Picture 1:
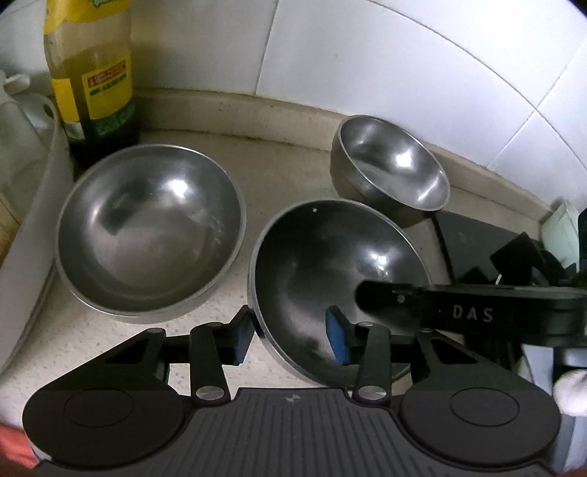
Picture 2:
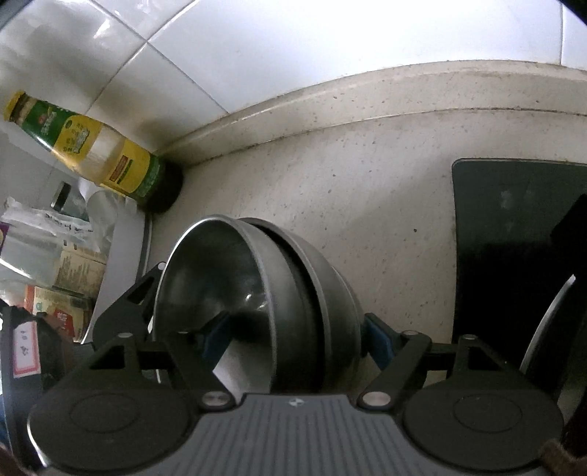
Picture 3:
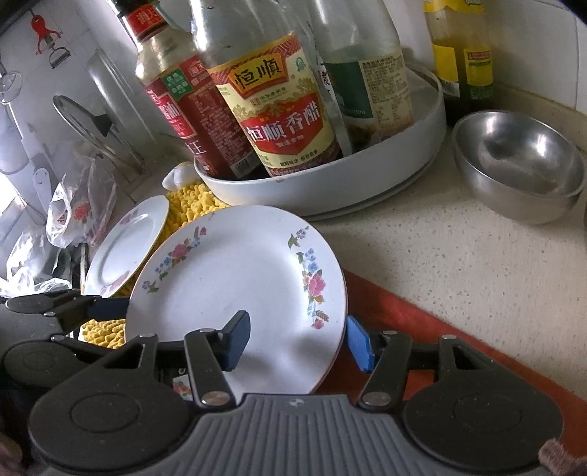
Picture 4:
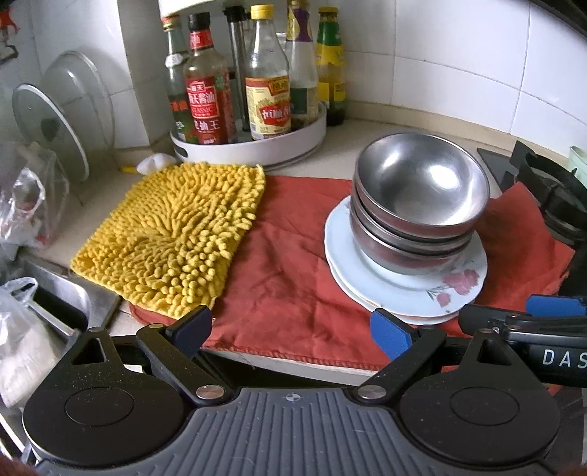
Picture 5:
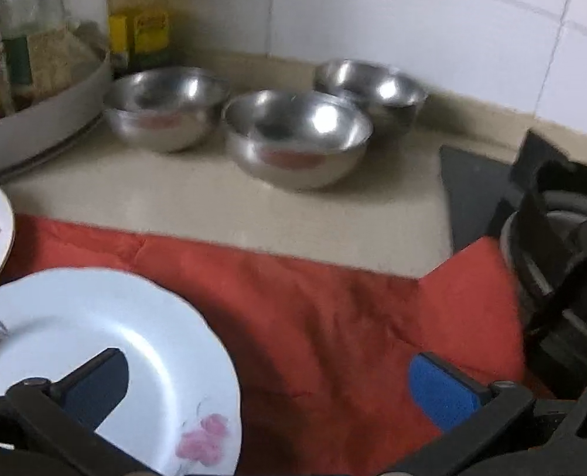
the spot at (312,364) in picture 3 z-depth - 13 centimeters
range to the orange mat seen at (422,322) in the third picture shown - 15 centimeters
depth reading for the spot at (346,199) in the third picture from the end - 21 centimeters
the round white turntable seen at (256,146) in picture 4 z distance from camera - 39 centimeters
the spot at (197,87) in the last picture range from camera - 39 centimeters
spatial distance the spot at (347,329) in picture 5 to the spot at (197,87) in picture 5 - 27 centimeters
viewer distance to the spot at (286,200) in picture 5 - 34 centimeters
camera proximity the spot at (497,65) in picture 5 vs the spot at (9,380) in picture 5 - the spot at (9,380) in picture 5
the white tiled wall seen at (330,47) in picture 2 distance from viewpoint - 17 centimeters
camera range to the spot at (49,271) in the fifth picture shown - 22 centimeters
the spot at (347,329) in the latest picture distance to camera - 24 centimeters
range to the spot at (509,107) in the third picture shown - 22 centimeters
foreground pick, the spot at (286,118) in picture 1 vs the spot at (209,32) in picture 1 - the spot at (209,32) in picture 1
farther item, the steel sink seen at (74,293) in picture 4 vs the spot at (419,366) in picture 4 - the steel sink seen at (74,293) in picture 4
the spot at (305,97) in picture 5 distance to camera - 37 centimeters
